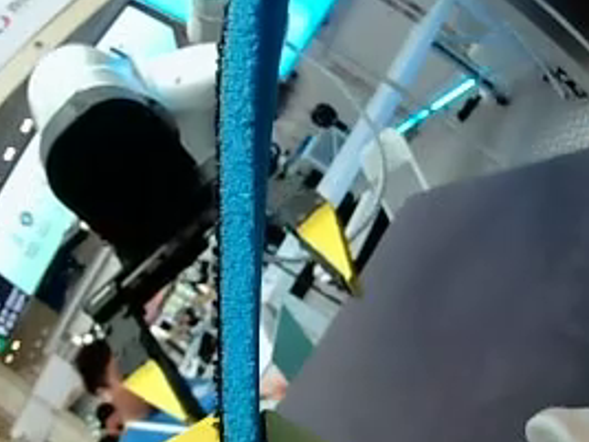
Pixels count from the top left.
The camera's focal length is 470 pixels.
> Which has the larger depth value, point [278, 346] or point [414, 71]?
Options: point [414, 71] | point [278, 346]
point [414, 71]
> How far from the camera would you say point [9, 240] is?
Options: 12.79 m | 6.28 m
6.28 m
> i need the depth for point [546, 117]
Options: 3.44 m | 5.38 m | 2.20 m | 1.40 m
2.20 m
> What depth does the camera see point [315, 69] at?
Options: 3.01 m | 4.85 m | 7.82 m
4.85 m
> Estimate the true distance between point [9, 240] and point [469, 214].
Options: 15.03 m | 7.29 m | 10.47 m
7.29 m
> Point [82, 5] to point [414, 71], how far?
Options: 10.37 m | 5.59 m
5.59 m
